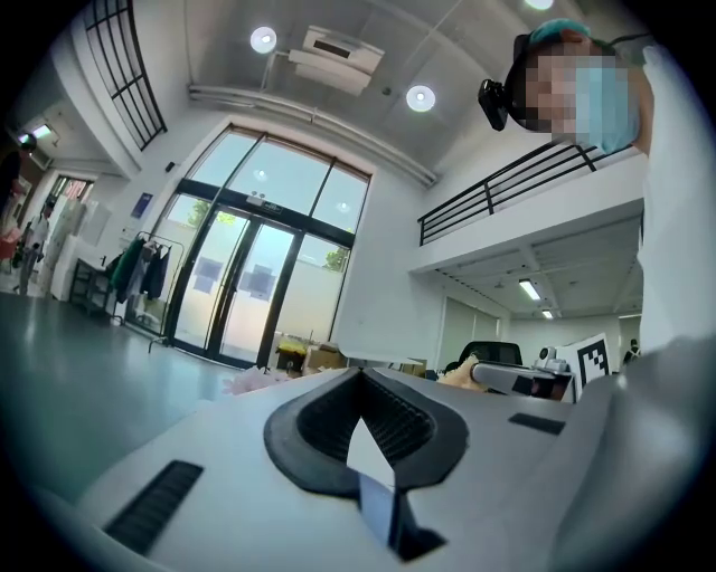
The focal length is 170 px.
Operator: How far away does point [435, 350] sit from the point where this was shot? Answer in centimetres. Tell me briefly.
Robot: Point [435, 350] is at a depth of 320.8 cm.
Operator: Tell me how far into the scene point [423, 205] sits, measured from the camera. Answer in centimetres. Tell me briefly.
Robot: Point [423, 205] sits 365.1 cm from the camera.
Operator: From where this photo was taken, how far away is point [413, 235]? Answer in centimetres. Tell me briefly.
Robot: Looking through the camera, point [413, 235] is about 339.0 cm away.
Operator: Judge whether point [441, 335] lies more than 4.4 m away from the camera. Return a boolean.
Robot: false
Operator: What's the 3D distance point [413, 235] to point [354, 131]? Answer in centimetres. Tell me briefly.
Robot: The direct distance between point [413, 235] and point [354, 131] works out to 251.5 cm.
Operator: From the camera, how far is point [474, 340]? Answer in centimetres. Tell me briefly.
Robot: From the viewpoint of this photo, point [474, 340] is 396.9 cm away.
